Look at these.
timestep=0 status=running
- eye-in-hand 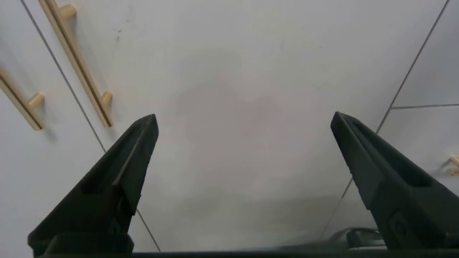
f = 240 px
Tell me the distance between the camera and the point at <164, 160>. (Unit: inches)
It's roughly 13.4 inches from the lens.
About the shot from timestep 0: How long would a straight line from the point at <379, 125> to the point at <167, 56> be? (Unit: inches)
Roughly 11.7 inches in a straight line.
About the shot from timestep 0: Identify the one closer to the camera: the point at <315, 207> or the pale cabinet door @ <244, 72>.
Should be the pale cabinet door @ <244, 72>.
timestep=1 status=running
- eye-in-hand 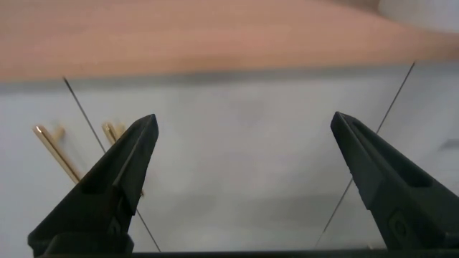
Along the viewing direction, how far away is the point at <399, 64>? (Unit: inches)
Looks like 10.5 inches.
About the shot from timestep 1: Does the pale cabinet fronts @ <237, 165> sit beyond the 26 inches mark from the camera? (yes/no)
No.
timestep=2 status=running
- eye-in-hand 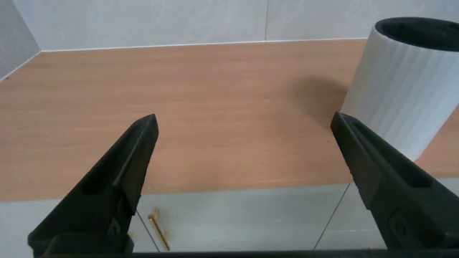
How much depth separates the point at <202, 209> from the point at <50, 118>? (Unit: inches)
It's 3.2 inches farther away.
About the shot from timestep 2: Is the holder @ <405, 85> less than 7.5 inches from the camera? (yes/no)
No.
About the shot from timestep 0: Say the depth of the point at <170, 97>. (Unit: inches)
Approximately 10.5 inches.
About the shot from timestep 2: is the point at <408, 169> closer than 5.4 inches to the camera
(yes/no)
Yes.
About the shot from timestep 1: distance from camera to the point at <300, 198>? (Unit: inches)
The depth is 17.7 inches.
